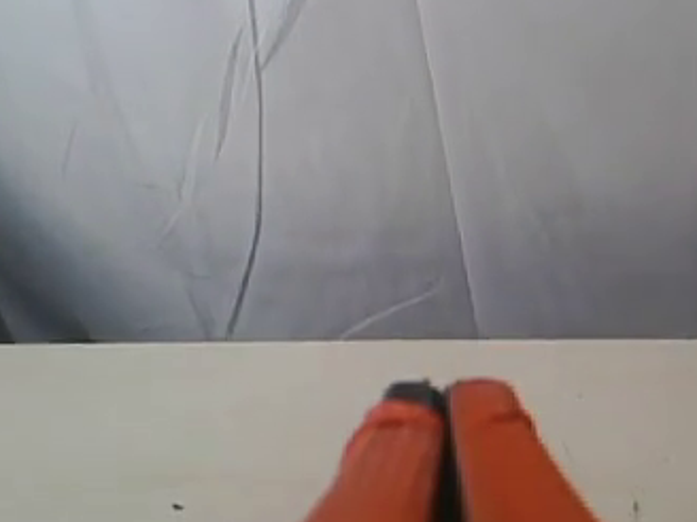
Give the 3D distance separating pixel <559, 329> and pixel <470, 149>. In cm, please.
17.1
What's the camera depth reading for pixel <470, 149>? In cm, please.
81.7
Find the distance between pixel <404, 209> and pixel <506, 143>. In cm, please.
10.9
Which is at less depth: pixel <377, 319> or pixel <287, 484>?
pixel <287, 484>
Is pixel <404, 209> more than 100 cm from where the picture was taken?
Nope
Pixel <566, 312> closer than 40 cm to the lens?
Nope
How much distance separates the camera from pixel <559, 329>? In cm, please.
86.0
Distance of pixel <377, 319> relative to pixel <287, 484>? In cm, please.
30.4
